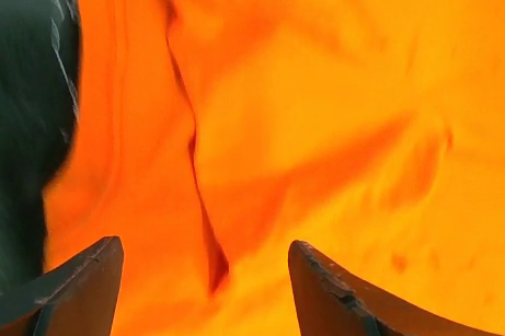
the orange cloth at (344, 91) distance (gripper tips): 0.13 m
